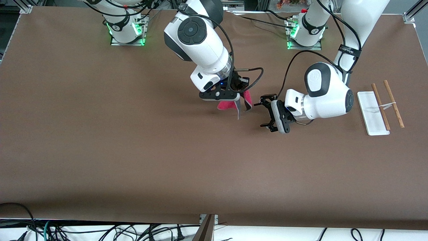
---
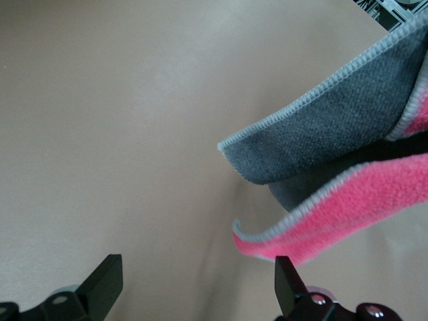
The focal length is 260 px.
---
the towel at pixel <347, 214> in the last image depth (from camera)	6.5 inches
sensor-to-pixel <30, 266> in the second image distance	10.1 inches
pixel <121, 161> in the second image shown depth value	13.5 inches
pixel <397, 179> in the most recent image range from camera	5.7 inches
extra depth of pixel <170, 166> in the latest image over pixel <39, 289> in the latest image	4.9 inches
